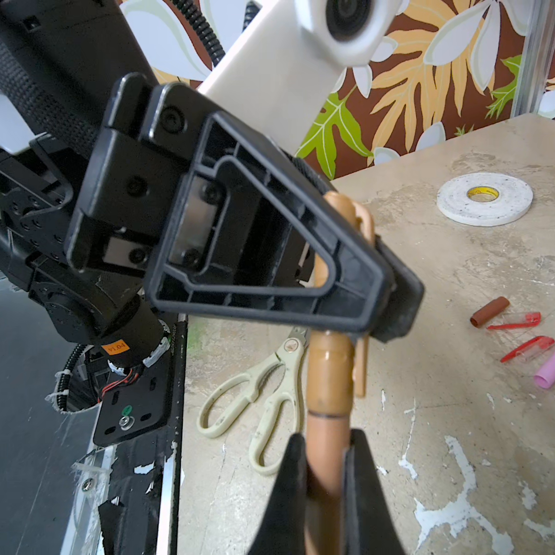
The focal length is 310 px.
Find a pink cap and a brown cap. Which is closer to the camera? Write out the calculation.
Pink cap: at (550, 371), depth ≈ 25.3 cm
Brown cap: at (495, 307), depth ≈ 31.3 cm
Comparison: 25.3 < 31.3
Answer: pink cap
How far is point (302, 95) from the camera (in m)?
0.135
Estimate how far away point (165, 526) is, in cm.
24.6
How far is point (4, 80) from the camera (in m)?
0.143
